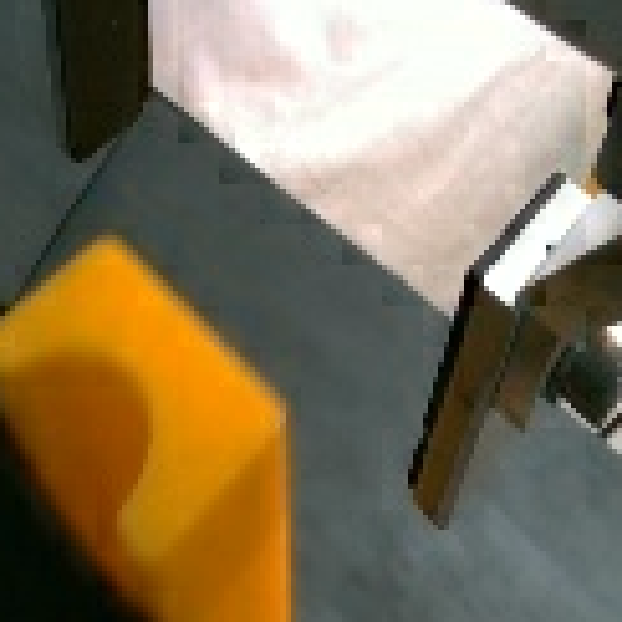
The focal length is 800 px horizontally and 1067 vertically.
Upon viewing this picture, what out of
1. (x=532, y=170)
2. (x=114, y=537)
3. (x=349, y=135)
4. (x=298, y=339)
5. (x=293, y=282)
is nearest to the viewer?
(x=114, y=537)

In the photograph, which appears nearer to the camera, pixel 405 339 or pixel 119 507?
pixel 119 507

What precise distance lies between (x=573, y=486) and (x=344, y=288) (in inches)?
6.13

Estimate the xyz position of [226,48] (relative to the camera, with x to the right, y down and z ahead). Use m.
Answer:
(-0.073, -0.166, 0.694)

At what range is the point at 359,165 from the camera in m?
0.619

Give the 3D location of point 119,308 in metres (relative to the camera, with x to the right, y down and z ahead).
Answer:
(-0.032, 0.000, 0.134)

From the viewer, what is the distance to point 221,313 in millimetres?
463

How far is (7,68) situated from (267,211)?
0.174 meters

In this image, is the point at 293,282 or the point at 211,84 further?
the point at 211,84

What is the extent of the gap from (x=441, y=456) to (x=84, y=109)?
78 millimetres

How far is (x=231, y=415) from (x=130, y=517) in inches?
0.78

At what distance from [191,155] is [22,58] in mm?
125

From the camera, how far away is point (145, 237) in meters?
0.500

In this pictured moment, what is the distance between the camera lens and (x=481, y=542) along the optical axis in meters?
0.384

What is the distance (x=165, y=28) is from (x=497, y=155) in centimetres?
31.0

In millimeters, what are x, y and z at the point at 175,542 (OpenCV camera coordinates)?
(-19, 25, 111)

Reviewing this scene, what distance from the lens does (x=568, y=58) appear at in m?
0.578

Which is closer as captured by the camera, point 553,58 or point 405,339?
point 405,339

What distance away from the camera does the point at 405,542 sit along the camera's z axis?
14.84 inches

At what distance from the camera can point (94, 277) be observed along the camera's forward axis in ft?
0.453

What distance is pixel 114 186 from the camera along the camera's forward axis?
0.531m

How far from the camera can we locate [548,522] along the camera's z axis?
1.307 feet

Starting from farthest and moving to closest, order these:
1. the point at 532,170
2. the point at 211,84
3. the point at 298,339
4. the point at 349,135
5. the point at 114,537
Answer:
the point at 211,84
the point at 349,135
the point at 532,170
the point at 298,339
the point at 114,537
